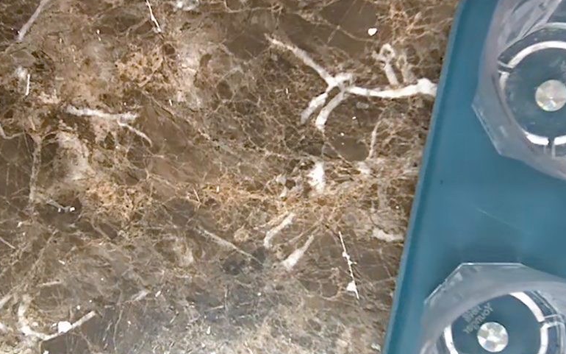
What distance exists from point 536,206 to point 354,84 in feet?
0.342

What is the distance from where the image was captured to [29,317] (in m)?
0.308

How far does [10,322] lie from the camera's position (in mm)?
310

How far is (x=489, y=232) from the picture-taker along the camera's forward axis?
0.256 m

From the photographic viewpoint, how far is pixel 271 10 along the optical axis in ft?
0.905

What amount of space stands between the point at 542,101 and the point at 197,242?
19.0 cm

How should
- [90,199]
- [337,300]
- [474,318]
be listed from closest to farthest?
[474,318]
[337,300]
[90,199]

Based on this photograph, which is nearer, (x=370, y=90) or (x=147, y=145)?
(x=370, y=90)

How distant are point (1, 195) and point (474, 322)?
28.9cm

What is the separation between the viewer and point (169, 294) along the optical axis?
0.291 m

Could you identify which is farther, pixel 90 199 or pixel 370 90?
pixel 90 199

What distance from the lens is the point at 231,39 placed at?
0.918 feet

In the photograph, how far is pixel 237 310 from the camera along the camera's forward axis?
28.4 cm

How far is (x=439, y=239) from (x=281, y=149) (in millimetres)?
93

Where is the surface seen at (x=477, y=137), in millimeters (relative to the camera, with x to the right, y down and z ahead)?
(94, -18, 256)

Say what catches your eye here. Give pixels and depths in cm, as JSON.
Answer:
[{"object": "tray", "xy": [526, 232], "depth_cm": 25.3}]

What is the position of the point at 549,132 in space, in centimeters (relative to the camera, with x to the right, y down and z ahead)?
(12.4, -1.9, 24.6)

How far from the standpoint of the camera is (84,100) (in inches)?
11.66
